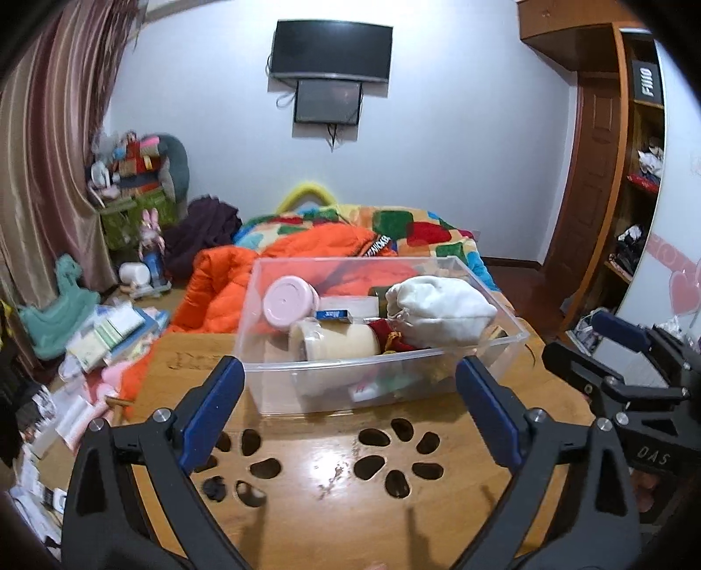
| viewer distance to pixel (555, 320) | 1487 millimeters. |
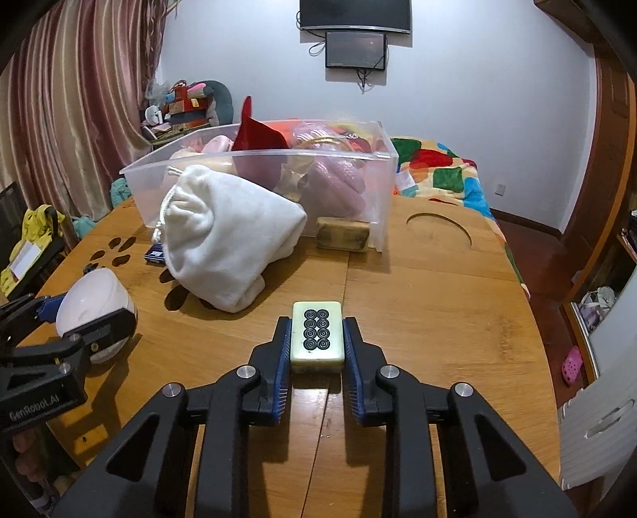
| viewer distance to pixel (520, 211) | 1522 millimeters. |
